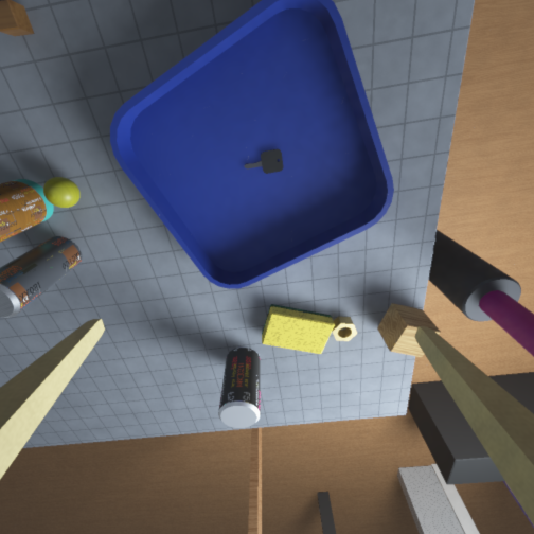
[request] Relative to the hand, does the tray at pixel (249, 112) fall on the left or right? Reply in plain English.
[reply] The tray at pixel (249, 112)? left.
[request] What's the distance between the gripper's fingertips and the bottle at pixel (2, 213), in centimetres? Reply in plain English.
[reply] Around 39.3 cm to the bottle at pixel (2, 213).
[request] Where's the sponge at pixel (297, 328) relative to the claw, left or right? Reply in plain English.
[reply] Pretty sure it's right.
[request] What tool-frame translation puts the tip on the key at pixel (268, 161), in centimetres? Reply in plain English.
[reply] I'd say 0.7 cm to the right, 0.2 cm up and 32.5 cm forward.
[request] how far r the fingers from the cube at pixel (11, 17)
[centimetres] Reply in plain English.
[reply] It's 42.2 cm.
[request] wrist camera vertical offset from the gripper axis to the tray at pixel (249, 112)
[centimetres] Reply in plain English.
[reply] Should be 5.8 cm up.
